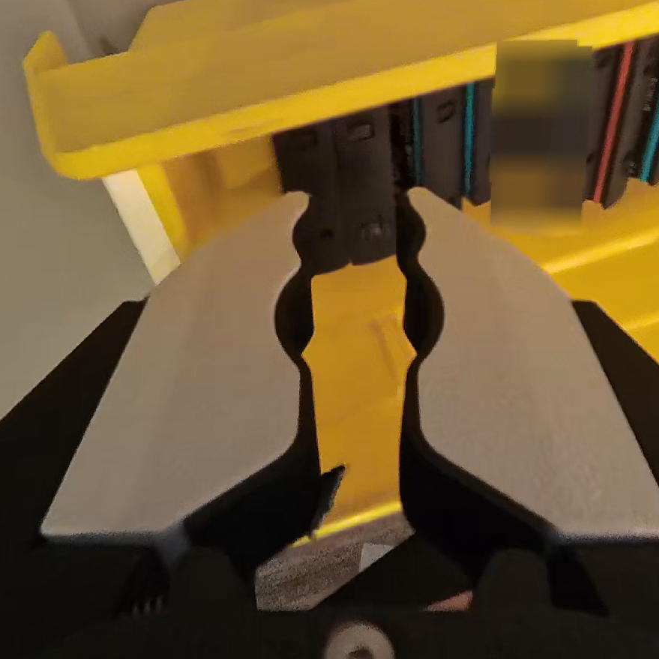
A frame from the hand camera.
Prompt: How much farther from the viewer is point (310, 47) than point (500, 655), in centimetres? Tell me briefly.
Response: The gap is 3.2 centimetres.

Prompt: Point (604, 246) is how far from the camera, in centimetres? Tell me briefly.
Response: Roughly 17.5 centimetres.

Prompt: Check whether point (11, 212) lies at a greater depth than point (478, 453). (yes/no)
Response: Yes

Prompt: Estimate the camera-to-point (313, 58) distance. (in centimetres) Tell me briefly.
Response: It's 8.2 centimetres away.

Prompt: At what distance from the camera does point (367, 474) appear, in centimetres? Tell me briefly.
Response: Estimated at 14.9 centimetres.

